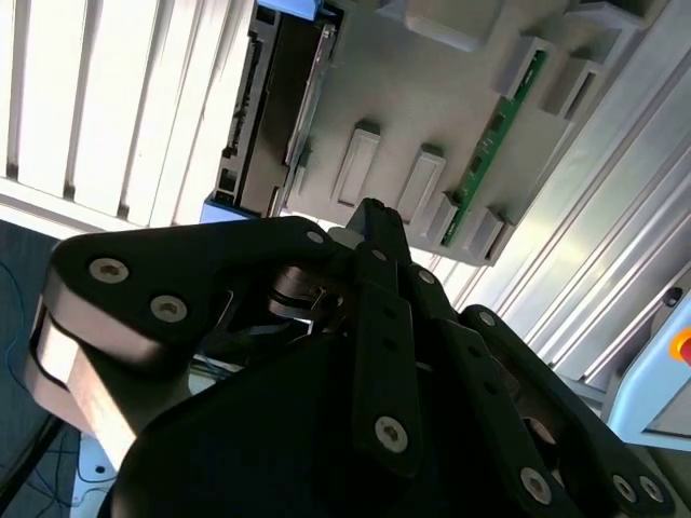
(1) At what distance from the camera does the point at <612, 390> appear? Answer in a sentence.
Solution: The depth of the point at <612, 390> is 379 millimeters.
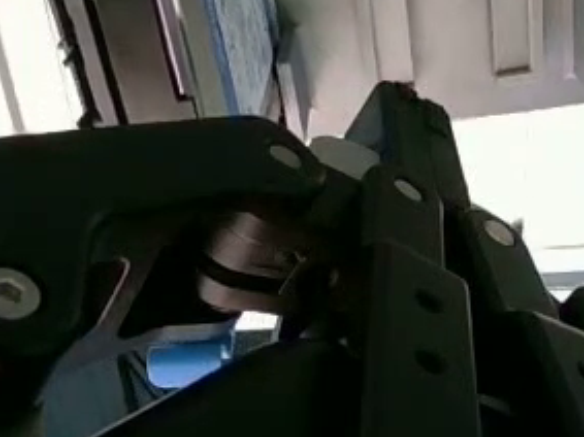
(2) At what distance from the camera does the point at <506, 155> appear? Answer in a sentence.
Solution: The depth of the point at <506, 155> is 331 millimeters.
